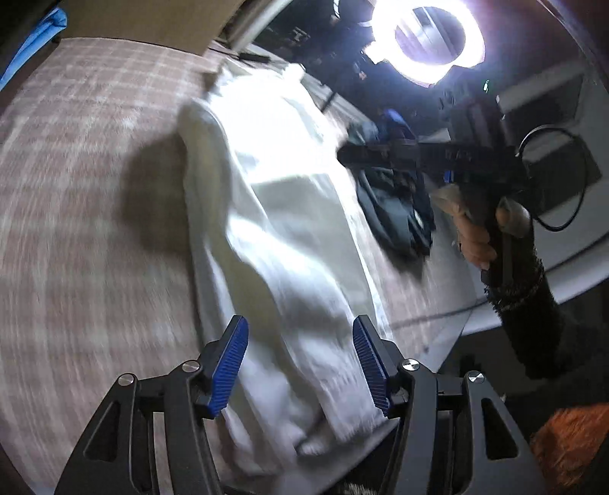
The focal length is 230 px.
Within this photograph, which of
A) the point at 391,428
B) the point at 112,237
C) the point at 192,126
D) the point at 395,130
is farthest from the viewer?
the point at 395,130

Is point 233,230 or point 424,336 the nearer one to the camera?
point 233,230

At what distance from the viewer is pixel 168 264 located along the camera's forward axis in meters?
0.145

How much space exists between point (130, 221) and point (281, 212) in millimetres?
132

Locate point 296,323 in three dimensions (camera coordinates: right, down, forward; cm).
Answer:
(-0.4, 5.1, 17.9)

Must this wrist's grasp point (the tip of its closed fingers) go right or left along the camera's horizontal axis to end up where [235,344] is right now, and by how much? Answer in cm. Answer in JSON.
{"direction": "left", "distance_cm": 3.0}

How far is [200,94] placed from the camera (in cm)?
21.9

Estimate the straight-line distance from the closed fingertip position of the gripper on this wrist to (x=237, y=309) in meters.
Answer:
0.055

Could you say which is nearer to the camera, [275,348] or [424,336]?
[275,348]

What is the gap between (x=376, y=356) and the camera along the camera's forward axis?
0.083 meters

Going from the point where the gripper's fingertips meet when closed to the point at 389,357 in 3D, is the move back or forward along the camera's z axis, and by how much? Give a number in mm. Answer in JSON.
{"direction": "back", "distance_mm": 49}

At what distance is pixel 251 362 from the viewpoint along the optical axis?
153mm

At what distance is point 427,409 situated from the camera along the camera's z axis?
0.052 m

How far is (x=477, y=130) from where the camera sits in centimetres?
11.5

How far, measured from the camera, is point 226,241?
0.529 ft

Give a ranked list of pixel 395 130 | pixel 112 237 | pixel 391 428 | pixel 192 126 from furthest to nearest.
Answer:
pixel 395 130, pixel 391 428, pixel 192 126, pixel 112 237

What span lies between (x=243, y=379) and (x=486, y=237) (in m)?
0.208

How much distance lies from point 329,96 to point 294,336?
62.5 centimetres

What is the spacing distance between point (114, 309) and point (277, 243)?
0.449 feet

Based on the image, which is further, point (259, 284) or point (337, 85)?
point (337, 85)

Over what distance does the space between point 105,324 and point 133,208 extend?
3.33 inches

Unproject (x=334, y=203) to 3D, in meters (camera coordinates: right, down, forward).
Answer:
(0.036, -0.059, 0.250)

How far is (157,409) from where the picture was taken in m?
0.060

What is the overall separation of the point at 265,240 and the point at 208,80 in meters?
0.261

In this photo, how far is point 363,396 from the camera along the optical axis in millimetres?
201

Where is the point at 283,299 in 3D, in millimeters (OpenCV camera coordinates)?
(-14, 31, 173)

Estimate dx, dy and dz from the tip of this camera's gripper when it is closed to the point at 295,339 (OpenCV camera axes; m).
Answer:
(-0.005, 0.030, 0.045)
